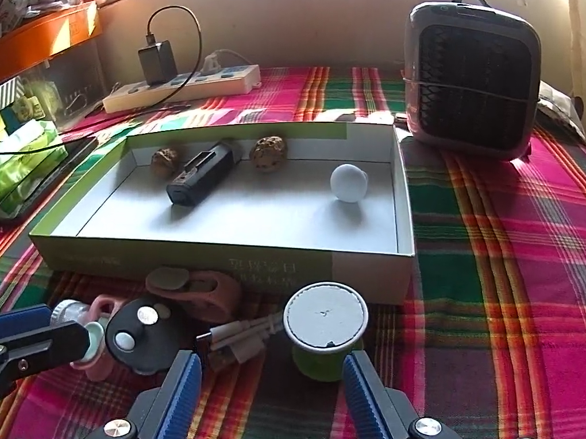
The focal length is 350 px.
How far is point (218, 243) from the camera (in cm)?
16.7
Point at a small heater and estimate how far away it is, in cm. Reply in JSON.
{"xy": [473, 81], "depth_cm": 21.3}
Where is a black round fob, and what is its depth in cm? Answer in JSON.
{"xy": [142, 336], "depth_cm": 15.9}
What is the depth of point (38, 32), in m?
0.39
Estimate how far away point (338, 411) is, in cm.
14.0
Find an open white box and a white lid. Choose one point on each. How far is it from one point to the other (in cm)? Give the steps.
Open white box: at (226, 259), depth ≈ 17.2 cm
White lid: at (324, 330), depth ≈ 13.4 cm
Difference in the image plane ≈ 5.1 cm
Depth difference = 17.2 − 13.4 = 3.8 cm
Straight-line distance = √(difference in the image plane² + depth difference²) = √(5.1² + 3.8²) = 6.4 cm
